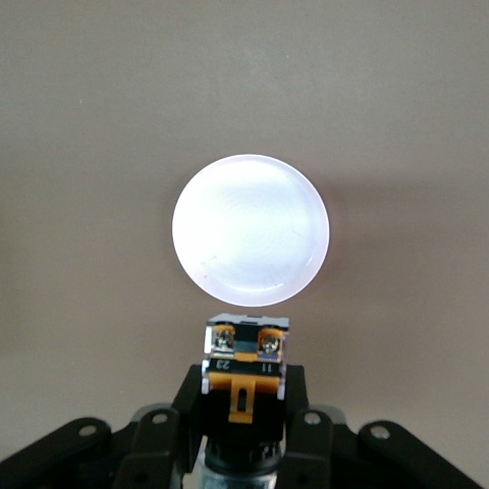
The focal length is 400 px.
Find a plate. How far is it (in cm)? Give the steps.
Position in the image: (251, 229)
Edge pixels: (172, 231), (329, 231)
Span in pixels = 329 - 172 = 157 px
Physical span: about 18.7 cm
Distance from the camera = focal length * physical span / span in pixels = 400 * 18.7 / 157 = 47.6 cm
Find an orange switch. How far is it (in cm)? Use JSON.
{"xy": [245, 368], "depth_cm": 13.4}
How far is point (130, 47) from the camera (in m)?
0.432
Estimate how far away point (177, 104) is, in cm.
44.6
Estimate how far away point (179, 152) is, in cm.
46.1
